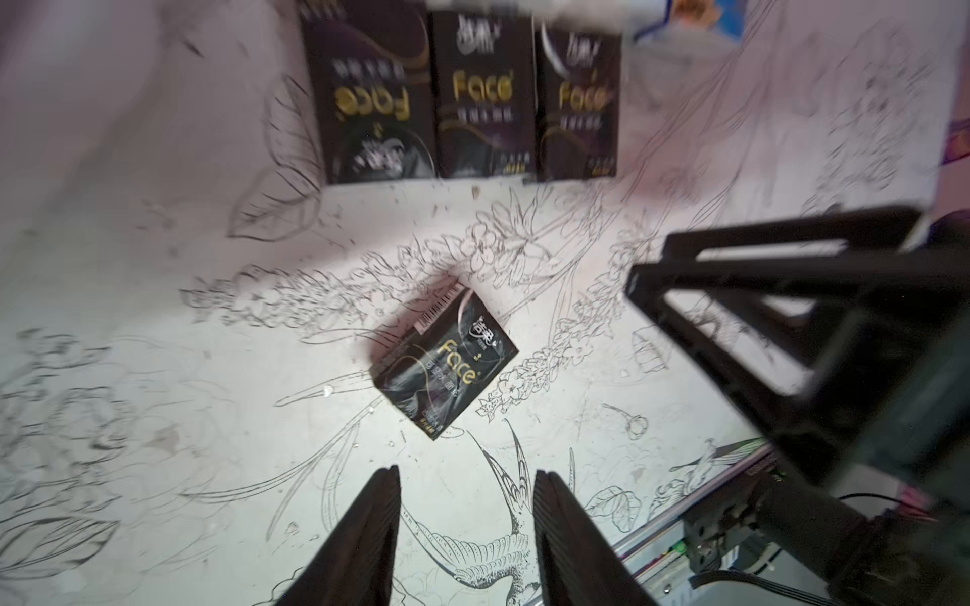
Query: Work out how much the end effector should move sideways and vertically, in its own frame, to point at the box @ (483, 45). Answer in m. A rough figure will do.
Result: Right 0.01 meters; up 0.11 meters.
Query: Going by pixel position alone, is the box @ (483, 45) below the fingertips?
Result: No.
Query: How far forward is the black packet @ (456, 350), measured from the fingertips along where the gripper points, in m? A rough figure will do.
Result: 0.07 meters.
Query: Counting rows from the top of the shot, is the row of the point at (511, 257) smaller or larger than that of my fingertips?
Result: Smaller.
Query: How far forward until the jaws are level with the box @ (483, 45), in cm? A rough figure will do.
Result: 10 centimeters.
